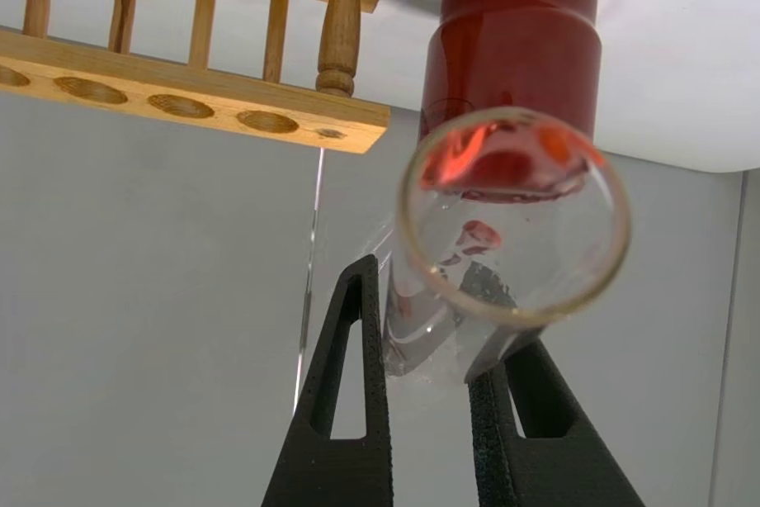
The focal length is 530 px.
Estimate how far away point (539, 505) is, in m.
0.071
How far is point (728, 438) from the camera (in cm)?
53.7
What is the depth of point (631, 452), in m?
0.505
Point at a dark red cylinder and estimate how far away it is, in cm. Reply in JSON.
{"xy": [514, 59], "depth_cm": 21.1}
